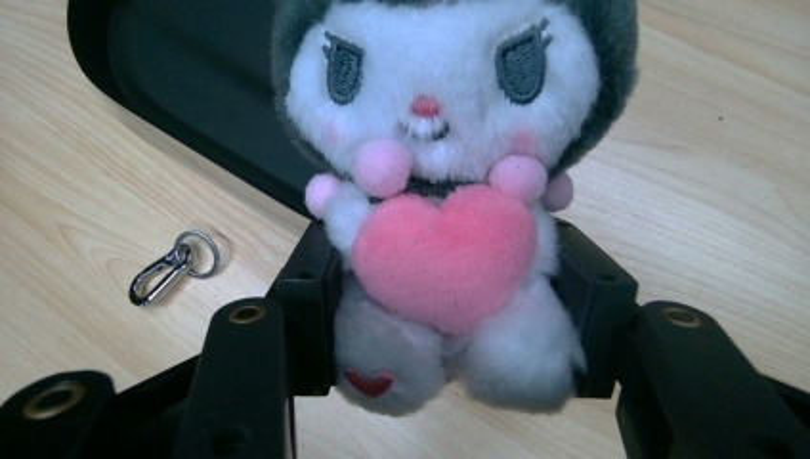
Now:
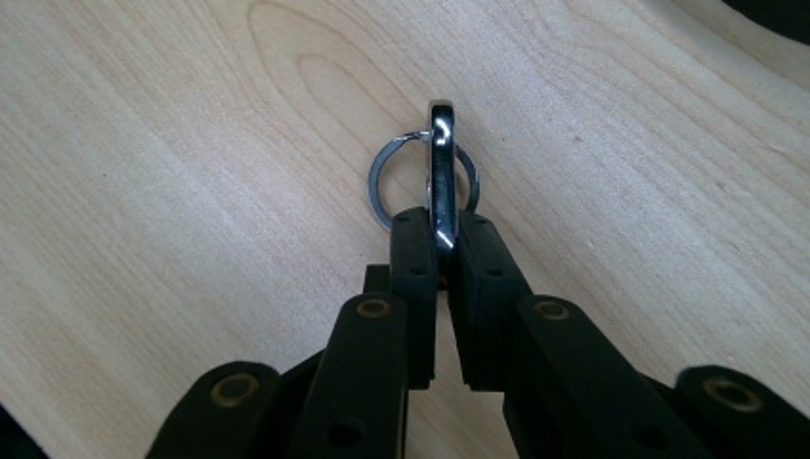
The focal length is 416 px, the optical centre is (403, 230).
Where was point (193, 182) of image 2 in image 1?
[129, 375]
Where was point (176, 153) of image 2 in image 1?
[120, 363]
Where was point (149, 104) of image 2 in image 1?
[105, 342]
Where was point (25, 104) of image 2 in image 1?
[51, 357]
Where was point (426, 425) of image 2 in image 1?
out of view
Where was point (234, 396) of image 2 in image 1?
on the gripper
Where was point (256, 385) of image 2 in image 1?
on the gripper
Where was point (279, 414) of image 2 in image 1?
on the gripper
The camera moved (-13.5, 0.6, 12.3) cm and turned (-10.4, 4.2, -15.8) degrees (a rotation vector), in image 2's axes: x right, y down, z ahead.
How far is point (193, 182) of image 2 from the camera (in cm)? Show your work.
In image 1: (129, 375)
Lens distortion: small
With the camera's turn undone = (129, 375) rotated by (10.4, -4.2, 15.8) degrees = (72, 216)
Shift in x = 72 − 193 = -121 px
Pixels from centre = 72 − 403 = -331 px
Depth = (focal length × move right − pixels from centre × move ahead) / shift = (416 × (-13.5) − (-331) × 12.3) / (-121) = (-5616 − (-4071.3)) / (-121) = -1544.7 / (-121) = 12.8 cm
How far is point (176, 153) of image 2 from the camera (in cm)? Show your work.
In image 1: (120, 363)
Lens distortion: small
With the camera's turn undone = (120, 363) rotated by (10.4, -4.2, 15.8) degrees = (64, 202)
Shift in x = 64 − 176 = -112 px
Pixels from centre = 64 − 403 = -339 px
Depth = (focal length × move right − pixels from centre × move ahead) / shift = (416 × (-13.5) − (-339) × 12.3) / (-112) = (-5616 − (-4169.7)) / (-112) = -1446.3 / (-112) = 12.9 cm
